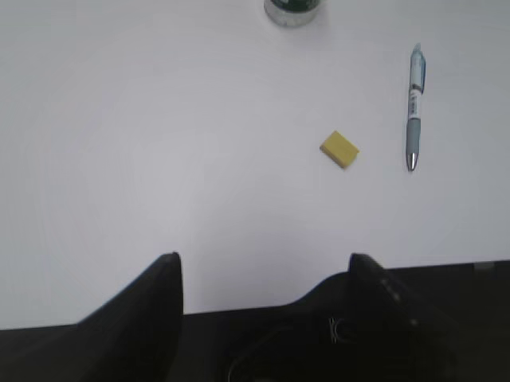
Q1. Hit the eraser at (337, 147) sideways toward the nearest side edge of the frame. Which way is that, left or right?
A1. Right

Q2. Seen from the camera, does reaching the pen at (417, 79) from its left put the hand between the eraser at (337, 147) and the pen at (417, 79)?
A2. Yes

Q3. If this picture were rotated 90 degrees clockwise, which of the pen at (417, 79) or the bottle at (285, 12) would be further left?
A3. The pen

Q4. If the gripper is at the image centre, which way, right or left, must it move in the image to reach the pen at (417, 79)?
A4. Right

